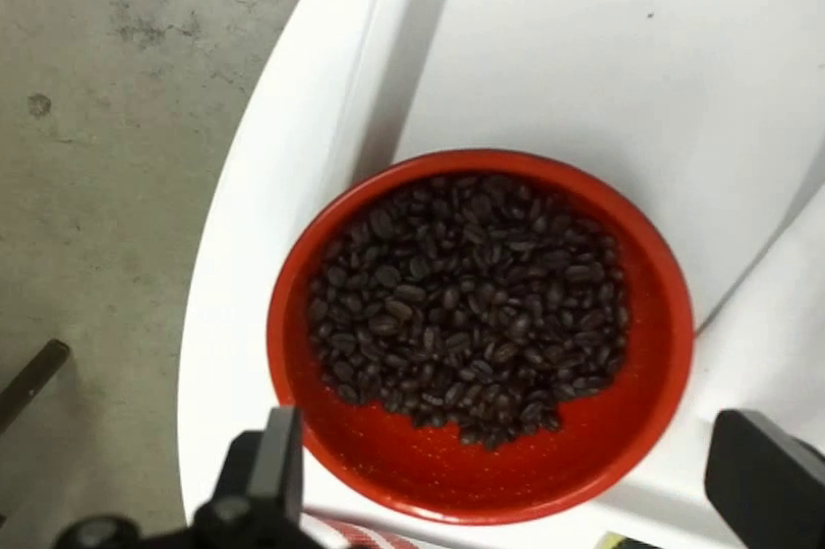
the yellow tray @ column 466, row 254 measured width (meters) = not in frame
